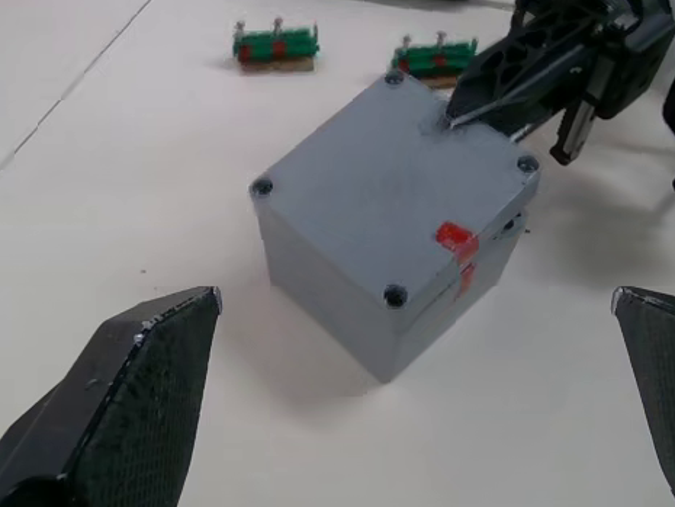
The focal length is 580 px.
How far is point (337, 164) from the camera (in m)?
0.203
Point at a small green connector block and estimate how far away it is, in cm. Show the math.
Pixel: (280, 48)
Edge pixels: (234, 45), (318, 45)
Size in the image = 318 - 234 = 84 px
Physical size ~ 4.7 cm
Distance = focal length * physical size / size in the image = 580 * 4.7 / 84 = 32.5 cm
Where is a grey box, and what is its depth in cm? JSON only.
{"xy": [389, 215], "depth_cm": 19.2}
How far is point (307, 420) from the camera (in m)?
0.215
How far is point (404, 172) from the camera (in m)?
0.200
